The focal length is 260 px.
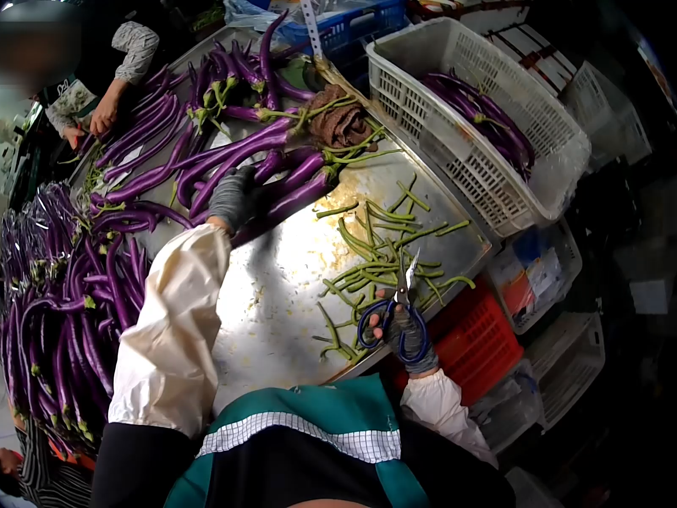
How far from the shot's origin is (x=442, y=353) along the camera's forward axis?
26.46 inches

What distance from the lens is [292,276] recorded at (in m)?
0.480

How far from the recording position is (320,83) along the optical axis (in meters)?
0.499

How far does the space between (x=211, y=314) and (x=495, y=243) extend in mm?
1076

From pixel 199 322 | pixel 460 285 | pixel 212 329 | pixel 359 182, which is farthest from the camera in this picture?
pixel 359 182

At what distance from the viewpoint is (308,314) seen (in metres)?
0.468

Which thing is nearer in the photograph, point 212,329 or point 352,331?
point 212,329

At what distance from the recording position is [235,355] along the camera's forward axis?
0.463 m

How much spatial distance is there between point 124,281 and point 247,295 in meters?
0.304

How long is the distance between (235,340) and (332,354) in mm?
192

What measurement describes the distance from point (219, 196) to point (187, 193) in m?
0.213

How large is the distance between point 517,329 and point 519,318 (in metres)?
0.070

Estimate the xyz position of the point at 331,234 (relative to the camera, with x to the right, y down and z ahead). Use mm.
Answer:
(-12, -37, 488)

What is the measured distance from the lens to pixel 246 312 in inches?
18.79

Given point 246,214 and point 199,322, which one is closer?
point 199,322

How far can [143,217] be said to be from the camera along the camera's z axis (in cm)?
48.1

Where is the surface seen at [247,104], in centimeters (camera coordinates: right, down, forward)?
(-20.6, -35.7, 51.6)

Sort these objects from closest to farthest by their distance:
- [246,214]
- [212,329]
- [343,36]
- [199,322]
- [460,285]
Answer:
[199,322]
[212,329]
[246,214]
[460,285]
[343,36]

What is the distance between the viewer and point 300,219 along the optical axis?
0.493m

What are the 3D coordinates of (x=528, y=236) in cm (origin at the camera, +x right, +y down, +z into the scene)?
(84.7, -7.8, 92.3)

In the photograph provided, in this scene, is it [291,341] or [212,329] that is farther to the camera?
[291,341]

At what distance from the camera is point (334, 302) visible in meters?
0.466

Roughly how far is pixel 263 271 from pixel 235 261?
0.065 meters
